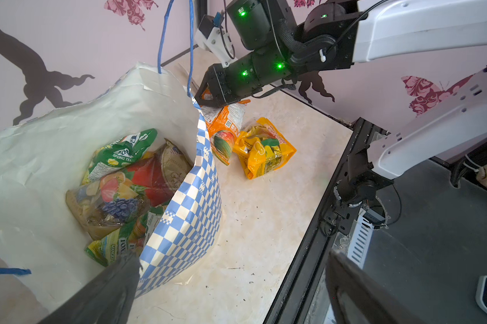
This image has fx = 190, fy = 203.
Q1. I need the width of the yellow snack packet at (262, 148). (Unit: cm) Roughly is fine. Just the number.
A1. 13

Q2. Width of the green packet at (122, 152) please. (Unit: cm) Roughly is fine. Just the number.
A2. 5

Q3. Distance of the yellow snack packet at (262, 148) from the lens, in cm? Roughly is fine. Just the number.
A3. 47

